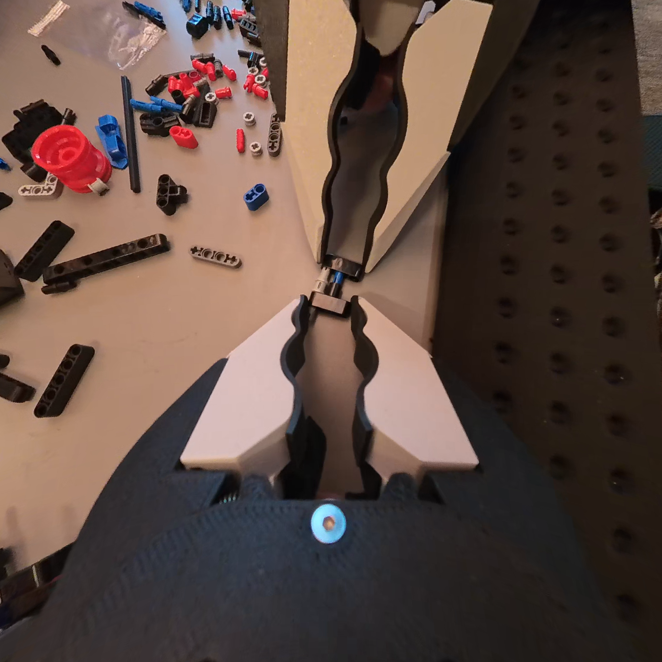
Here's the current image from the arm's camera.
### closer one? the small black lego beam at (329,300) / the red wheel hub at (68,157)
The small black lego beam

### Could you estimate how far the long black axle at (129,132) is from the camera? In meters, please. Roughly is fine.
0.18 m

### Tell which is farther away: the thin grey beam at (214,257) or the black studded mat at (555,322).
The thin grey beam

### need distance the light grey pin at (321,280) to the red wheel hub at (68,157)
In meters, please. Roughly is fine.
0.17 m

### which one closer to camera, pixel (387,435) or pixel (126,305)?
Pixel (387,435)

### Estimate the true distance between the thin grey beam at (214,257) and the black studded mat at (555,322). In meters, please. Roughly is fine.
0.18 m

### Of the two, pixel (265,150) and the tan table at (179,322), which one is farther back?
Pixel (265,150)

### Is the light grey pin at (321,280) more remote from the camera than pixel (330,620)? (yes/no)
Yes

